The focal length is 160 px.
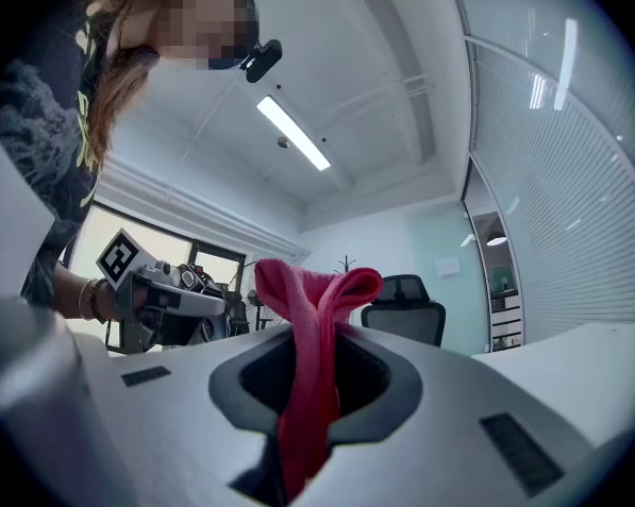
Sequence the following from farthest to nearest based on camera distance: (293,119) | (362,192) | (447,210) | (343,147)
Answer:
(362,192) > (343,147) > (447,210) > (293,119)

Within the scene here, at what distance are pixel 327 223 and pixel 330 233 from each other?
257 mm

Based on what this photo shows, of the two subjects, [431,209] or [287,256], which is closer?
[431,209]

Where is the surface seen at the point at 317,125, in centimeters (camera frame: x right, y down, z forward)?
(-1.1, -182.7, 188.8)

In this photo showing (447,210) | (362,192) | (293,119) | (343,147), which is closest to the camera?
(293,119)

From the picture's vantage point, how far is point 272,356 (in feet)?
0.228

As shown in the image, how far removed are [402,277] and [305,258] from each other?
2494 millimetres

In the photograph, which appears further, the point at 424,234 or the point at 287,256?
the point at 287,256

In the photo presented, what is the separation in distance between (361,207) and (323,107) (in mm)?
1766

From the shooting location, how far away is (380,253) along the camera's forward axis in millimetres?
2349

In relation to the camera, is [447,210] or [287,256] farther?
[287,256]

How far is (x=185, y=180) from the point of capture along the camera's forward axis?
5.910ft

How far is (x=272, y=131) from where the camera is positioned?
201.0 cm

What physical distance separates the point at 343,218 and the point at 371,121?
1749 mm

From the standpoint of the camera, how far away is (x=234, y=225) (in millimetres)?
2226

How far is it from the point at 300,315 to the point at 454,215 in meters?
2.632

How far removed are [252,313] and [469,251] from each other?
3405mm

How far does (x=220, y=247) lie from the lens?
2.455 meters

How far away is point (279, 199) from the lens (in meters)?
3.230

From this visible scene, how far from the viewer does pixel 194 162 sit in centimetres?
187.8

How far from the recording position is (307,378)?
78 millimetres

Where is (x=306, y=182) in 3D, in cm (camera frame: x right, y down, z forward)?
(-22.3, -145.6, 306.2)

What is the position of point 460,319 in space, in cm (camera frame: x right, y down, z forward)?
(172.5, 83.4, 147.3)
